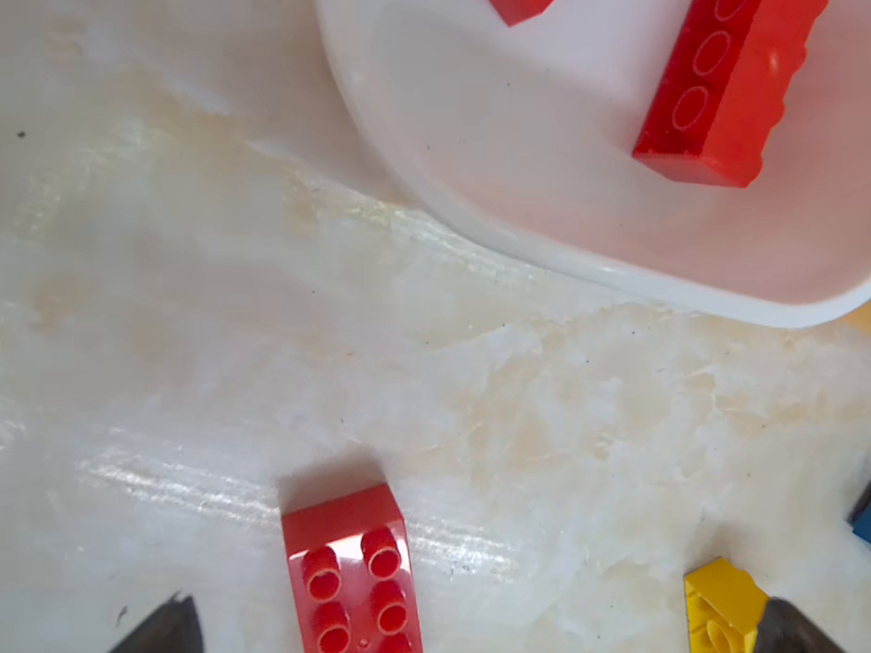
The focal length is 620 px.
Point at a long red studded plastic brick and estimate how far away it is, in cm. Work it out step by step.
Position in the image: (359, 621)
Edges: (301, 635), (418, 612)
Size in pixels = √((418 - 301)² + (635 - 612)²) = 119 px
Physical size ≈ 3.1 cm
Distance = focal length × physical size / size in pixels = 620 × 3.1 / 119 = 16.2 cm
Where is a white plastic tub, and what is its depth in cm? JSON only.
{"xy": [334, 19], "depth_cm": 9.8}
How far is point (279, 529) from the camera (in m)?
0.178
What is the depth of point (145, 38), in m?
0.146
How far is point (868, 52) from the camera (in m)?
0.179
